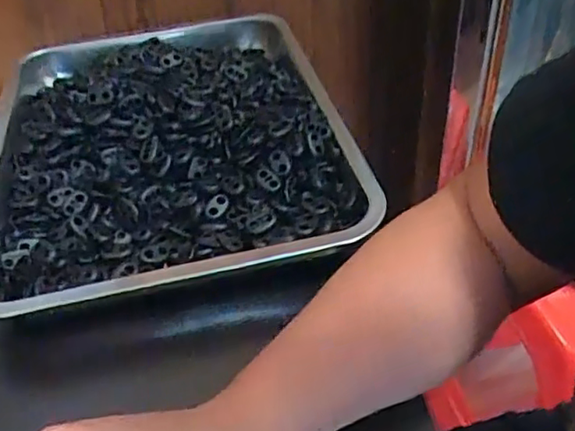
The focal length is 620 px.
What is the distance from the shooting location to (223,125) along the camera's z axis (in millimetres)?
489

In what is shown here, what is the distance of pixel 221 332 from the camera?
1.301 feet

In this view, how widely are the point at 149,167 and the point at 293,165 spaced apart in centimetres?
11.0

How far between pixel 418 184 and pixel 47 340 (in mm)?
788

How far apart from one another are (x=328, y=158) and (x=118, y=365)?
20.9 cm

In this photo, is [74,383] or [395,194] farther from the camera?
[395,194]

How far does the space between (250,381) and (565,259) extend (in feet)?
0.760

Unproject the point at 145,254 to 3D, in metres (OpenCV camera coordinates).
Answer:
(-0.094, 0.026, 0.406)

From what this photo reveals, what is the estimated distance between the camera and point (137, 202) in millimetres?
454

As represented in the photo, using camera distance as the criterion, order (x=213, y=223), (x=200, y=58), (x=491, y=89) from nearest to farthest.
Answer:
(x=213, y=223), (x=200, y=58), (x=491, y=89)

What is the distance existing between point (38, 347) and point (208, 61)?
317 mm

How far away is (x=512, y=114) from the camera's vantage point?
0.378 metres

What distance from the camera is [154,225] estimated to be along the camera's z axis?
44.5cm

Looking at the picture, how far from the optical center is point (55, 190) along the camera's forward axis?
45.3cm

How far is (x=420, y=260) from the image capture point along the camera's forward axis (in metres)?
0.344

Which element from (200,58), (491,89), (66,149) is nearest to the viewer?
(66,149)

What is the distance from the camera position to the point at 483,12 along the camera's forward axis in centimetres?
84.8

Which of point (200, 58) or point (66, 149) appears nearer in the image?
point (66, 149)

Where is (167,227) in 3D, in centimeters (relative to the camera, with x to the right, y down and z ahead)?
(-8.6, 0.9, 43.7)

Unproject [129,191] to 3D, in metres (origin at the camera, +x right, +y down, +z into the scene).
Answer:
(-0.118, -0.018, 0.459)

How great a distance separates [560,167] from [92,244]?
31.1 cm

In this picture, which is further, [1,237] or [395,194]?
[395,194]

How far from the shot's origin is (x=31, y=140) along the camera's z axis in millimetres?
507
